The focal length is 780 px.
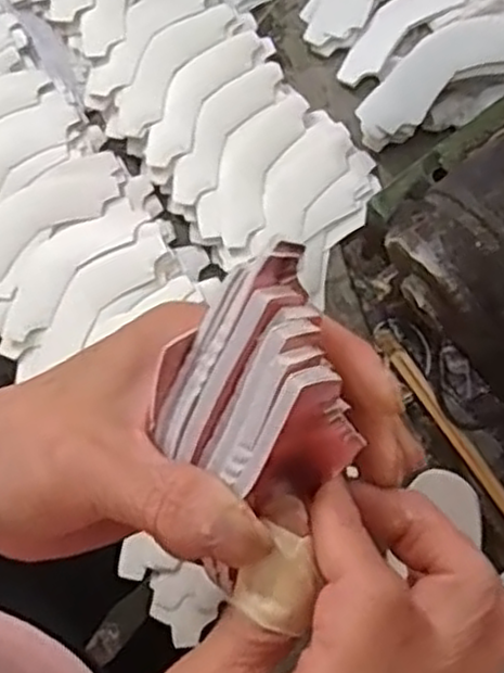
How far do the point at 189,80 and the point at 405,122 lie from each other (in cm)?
15.4

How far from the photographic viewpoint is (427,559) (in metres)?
0.21

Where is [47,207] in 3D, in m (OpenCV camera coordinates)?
(-0.134, -0.087, 0.536)

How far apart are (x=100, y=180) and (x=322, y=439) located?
1.234ft

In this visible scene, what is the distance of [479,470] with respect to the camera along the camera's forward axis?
1.565 feet

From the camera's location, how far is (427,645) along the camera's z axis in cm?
20.0

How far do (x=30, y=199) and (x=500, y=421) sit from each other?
0.34 metres

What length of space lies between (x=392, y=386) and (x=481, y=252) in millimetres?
167

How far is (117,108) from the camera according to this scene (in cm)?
53.7

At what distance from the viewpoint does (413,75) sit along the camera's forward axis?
49.4 centimetres

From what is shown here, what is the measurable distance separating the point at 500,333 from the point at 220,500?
0.742ft

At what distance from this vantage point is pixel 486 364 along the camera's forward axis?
430 millimetres

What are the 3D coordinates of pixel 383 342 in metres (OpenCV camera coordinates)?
(0.084, 0.003, 0.493)

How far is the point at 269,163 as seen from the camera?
0.53 meters

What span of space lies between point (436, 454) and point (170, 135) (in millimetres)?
275

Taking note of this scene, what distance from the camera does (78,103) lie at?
554 mm

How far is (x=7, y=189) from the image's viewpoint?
0.54m

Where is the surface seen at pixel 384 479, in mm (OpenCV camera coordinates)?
(37, 39, 219)
